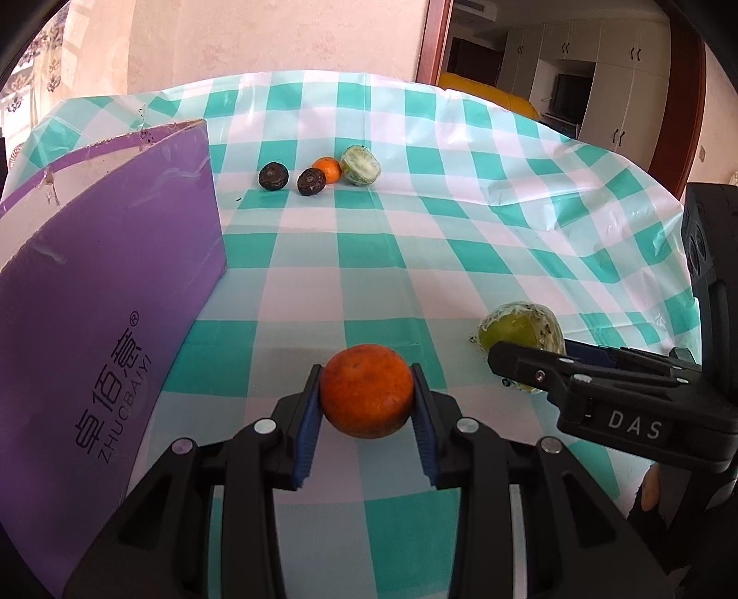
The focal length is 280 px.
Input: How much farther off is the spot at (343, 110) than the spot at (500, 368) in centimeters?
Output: 23.6cm.
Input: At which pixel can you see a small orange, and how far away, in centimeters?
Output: (328, 169), 34.4cm
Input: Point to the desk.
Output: (415, 240)
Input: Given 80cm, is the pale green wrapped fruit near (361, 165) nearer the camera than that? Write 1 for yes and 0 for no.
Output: 1
